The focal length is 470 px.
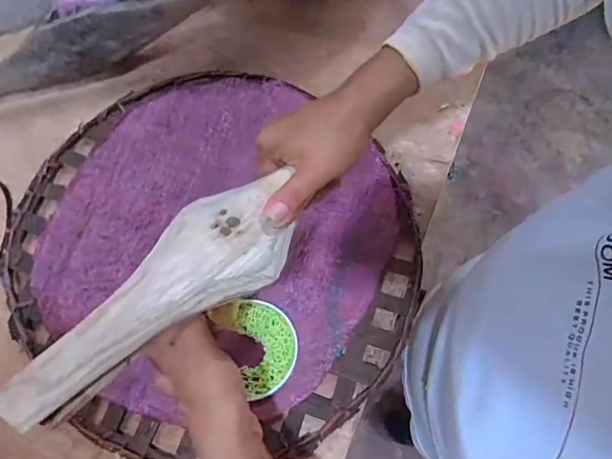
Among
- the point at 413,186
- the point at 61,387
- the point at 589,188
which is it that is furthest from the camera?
the point at 413,186

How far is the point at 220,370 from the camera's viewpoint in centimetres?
32.4

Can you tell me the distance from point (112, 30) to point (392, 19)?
0.301 metres

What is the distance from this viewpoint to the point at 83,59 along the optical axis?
19.80 inches

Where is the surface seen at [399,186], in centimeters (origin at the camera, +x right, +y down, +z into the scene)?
(9.5, -4.2, 46.8)

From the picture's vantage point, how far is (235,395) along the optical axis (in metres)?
0.323

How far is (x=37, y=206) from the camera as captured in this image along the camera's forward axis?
495mm

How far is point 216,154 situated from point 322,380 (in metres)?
0.252

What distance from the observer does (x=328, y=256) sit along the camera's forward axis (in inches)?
17.82

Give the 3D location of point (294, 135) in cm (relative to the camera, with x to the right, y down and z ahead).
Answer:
(-0.7, -6.5, 34.0)

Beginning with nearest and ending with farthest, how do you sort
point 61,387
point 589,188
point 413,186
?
point 61,387 < point 589,188 < point 413,186

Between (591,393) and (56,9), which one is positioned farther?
(56,9)

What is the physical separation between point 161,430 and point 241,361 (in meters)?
0.089

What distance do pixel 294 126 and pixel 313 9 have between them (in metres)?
0.303

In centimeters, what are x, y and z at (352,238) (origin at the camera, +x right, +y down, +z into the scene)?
(4.7, 1.0, 45.8)

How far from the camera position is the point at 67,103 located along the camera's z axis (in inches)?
21.23

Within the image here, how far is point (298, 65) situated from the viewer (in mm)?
550

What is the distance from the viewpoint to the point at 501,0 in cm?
30.9

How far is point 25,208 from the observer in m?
0.489

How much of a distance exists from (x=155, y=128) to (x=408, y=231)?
0.281 meters

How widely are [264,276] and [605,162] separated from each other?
1530mm

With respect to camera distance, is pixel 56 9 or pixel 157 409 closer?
pixel 157 409

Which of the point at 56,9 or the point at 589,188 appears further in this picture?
the point at 56,9
